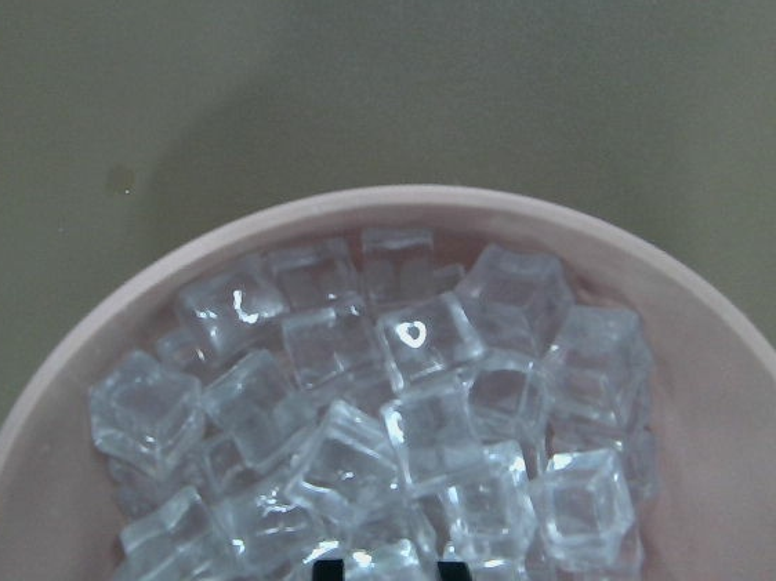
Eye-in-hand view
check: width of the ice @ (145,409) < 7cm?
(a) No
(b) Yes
(b) Yes
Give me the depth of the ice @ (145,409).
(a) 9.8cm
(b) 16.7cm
(b) 16.7cm
